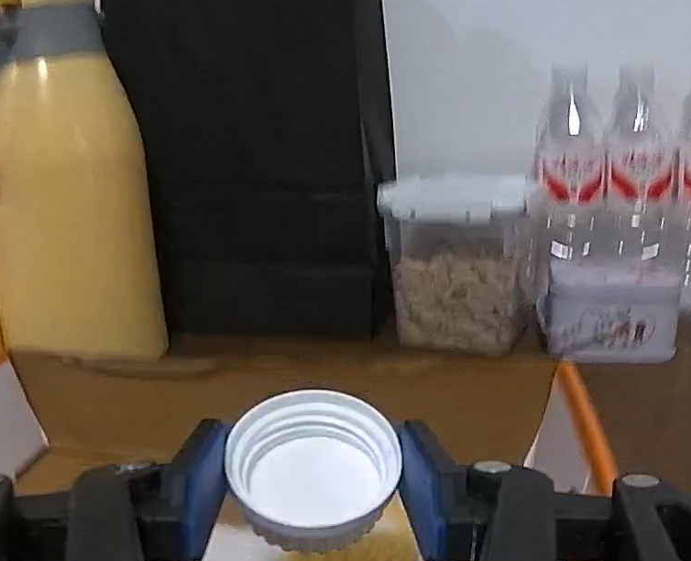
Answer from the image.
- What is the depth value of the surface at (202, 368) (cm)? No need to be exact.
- 36 centimeters.
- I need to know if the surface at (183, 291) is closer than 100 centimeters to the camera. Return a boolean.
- True
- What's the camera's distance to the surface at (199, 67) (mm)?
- 557 millimeters.
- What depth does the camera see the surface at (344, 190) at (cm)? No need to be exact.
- 54 centimeters.
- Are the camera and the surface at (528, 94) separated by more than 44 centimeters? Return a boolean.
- True
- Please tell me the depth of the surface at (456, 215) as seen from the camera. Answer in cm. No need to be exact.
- 49 centimeters.
